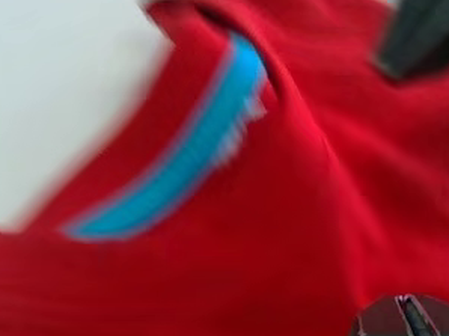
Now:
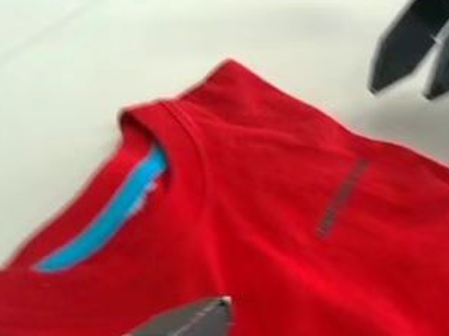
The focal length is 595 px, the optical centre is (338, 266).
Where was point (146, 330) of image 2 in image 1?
on the gripper
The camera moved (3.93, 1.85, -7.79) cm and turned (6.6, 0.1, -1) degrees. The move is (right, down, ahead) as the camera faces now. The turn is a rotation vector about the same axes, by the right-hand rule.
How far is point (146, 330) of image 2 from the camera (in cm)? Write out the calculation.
In image 1: it moves with the camera, so can't triangulate
Estimated depth ~ 8.1 cm
